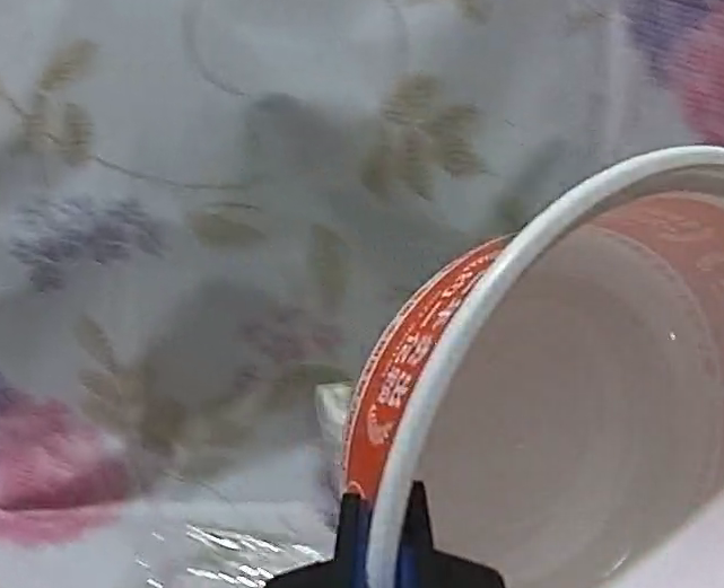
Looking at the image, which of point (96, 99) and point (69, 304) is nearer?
point (96, 99)

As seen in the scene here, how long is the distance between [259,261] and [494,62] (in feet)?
0.467

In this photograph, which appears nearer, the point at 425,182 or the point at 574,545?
the point at 574,545

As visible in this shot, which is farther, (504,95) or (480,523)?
(504,95)

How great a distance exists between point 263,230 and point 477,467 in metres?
0.187

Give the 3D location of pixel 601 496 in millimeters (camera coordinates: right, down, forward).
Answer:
(61, 51, 165)

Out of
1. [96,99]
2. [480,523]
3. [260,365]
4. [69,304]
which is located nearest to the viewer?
[480,523]

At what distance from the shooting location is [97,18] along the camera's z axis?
10.90 inches

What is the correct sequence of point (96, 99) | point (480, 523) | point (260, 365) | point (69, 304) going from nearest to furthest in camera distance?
1. point (480, 523)
2. point (96, 99)
3. point (69, 304)
4. point (260, 365)

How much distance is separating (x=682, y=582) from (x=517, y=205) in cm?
20.7

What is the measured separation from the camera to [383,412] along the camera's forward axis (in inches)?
4.53

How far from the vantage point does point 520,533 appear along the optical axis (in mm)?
158

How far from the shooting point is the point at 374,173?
1.020ft

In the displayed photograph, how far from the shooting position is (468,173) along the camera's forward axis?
32.0 cm

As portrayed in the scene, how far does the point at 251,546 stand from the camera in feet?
1.099

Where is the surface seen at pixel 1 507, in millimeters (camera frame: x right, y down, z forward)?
(-209, 119, 349)

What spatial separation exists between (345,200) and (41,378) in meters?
0.182

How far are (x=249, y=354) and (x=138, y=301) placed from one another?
0.062 meters

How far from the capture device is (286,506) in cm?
37.0

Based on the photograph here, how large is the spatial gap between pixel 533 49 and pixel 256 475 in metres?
0.267

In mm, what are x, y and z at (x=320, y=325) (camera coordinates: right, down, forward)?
(-21, 16, 345)

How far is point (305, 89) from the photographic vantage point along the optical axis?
0.955 ft

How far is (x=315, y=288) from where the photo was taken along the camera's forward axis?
33.4 centimetres
